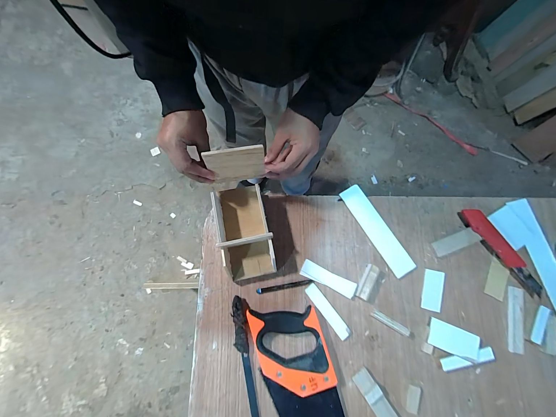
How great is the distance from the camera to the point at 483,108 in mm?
1405

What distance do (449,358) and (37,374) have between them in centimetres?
160.0

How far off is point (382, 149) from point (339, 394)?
122.2cm

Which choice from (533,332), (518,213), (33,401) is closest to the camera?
(533,332)

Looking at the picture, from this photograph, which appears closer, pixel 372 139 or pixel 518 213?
pixel 518 213

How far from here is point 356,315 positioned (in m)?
0.432

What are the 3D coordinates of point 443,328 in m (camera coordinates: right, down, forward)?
(0.284, 0.205, 0.420)

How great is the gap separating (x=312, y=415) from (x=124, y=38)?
62.6 centimetres

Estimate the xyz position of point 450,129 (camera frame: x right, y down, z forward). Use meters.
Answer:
(0.967, -0.443, 1.373)

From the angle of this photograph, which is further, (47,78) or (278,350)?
(47,78)

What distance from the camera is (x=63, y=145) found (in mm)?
1330

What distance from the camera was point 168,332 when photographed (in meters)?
1.125

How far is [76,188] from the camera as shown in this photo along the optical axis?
4.185 feet

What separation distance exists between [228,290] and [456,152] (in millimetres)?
1475

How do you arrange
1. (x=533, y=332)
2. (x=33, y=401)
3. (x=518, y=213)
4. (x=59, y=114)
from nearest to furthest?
(x=533, y=332), (x=518, y=213), (x=33, y=401), (x=59, y=114)

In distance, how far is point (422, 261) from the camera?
458 millimetres

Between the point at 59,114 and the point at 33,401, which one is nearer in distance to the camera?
the point at 33,401

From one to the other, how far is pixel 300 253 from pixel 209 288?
0.177m

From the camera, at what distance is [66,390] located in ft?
3.553

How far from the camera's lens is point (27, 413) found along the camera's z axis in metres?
1.066

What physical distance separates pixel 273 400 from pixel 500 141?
170.6 cm

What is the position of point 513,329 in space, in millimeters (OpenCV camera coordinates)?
(408, 209, 424)

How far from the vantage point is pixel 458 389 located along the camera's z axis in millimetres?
408
